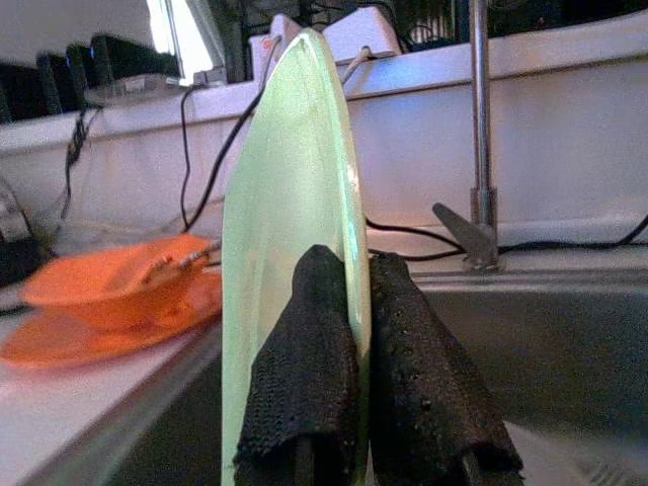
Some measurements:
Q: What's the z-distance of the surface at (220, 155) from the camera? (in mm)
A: 458 millimetres.
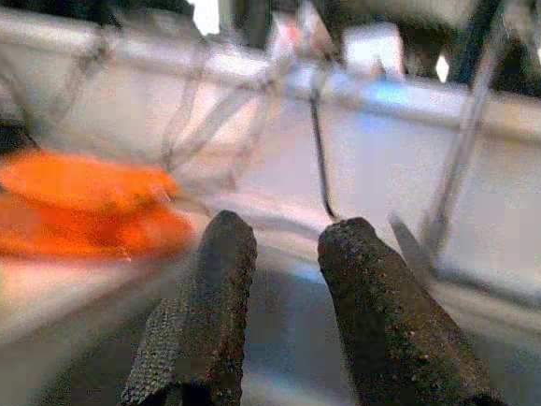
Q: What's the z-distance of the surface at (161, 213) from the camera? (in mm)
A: 408 millimetres.
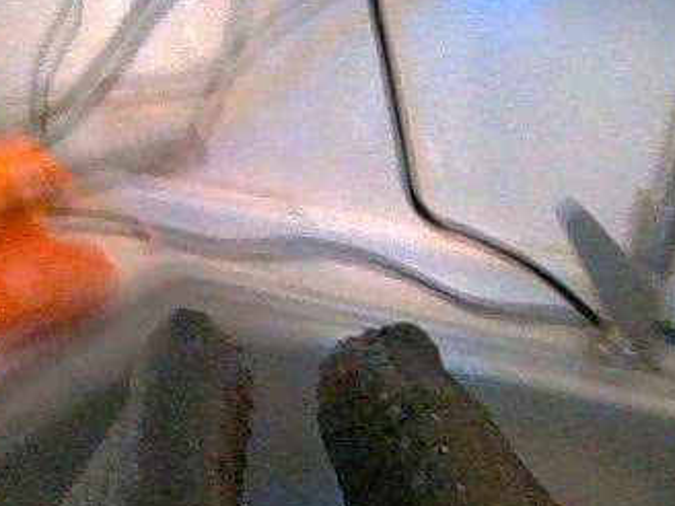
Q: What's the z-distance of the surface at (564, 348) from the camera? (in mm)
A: 456 millimetres.
